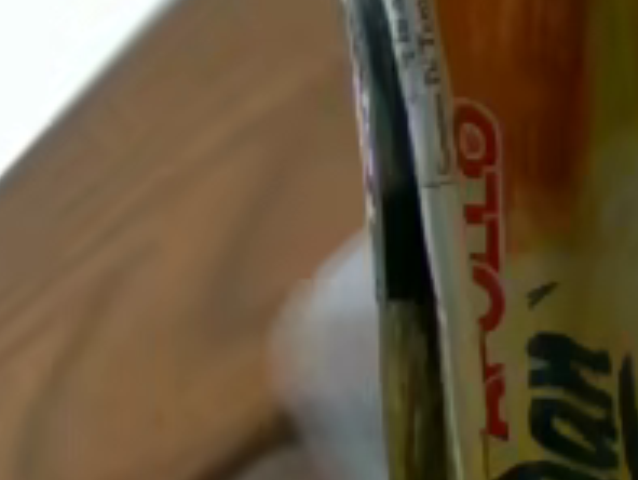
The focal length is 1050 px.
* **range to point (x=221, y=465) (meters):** 0.374
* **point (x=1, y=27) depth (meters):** 0.359
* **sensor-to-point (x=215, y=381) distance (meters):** 0.377
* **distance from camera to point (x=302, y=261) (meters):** 0.359
